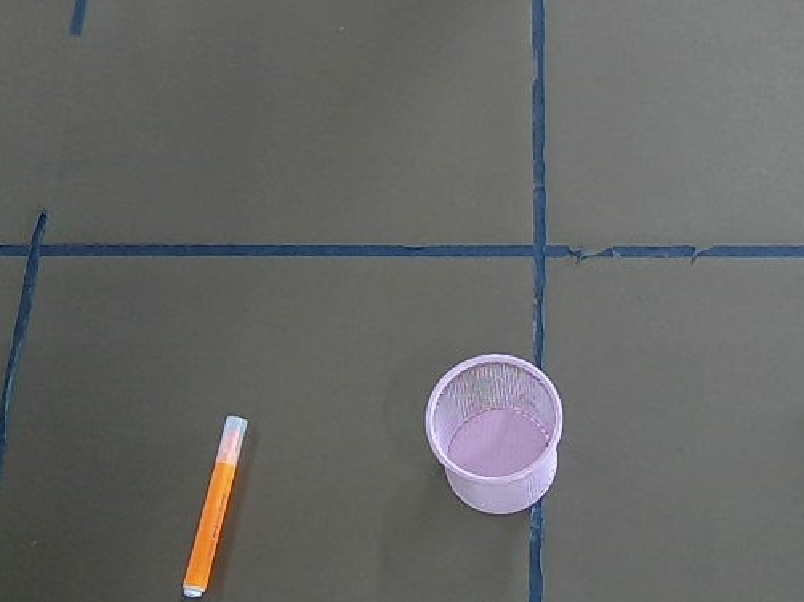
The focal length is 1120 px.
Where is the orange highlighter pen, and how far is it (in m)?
(207, 537), 0.804 m
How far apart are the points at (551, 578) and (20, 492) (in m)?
0.396
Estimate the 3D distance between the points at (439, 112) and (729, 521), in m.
0.417
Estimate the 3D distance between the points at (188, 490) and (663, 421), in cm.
35.7
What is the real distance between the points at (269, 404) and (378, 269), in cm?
13.7
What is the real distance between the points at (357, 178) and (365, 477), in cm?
25.9
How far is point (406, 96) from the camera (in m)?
0.945
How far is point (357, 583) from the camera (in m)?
0.801
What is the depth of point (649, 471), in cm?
83.1
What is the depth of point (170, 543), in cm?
81.4
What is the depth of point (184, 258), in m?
0.893
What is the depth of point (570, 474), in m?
0.829
